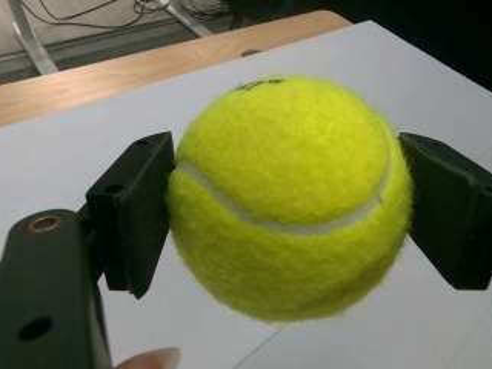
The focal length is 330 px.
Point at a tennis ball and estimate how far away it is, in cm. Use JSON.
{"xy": [289, 197], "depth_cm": 6.2}
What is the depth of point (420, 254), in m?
0.295
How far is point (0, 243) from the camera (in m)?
0.245
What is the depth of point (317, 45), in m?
0.517
